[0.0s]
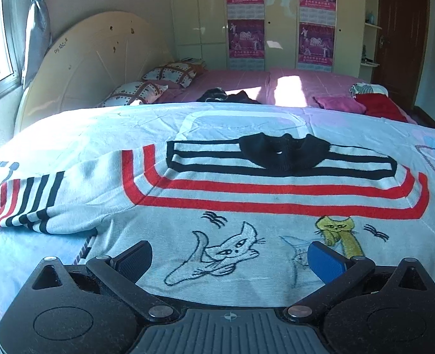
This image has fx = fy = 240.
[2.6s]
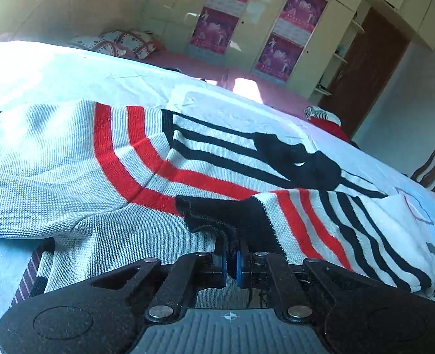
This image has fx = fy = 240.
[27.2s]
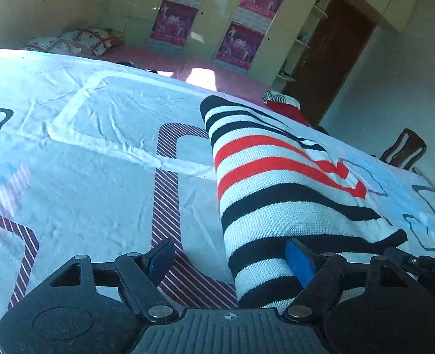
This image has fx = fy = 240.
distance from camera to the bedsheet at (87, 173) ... 19.3cm
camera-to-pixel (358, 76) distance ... 283.9cm
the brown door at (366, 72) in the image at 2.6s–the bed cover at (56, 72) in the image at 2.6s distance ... 355.0cm
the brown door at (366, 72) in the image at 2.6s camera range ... 260.7cm
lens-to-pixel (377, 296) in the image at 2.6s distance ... 5.5cm
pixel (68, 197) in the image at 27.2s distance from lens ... 16.2cm
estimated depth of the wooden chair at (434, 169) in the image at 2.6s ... 172.3cm
